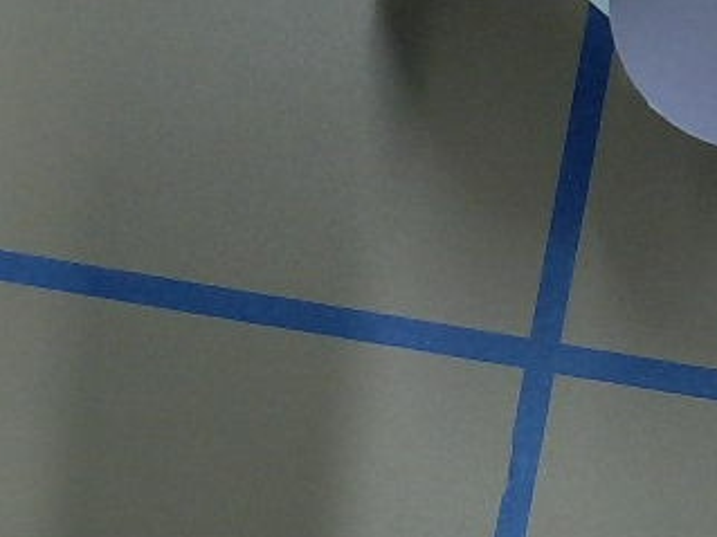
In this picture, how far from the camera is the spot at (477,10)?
33.7 centimeters
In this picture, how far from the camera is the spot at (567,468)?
33.1 centimeters
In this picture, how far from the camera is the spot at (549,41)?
33.4 centimeters
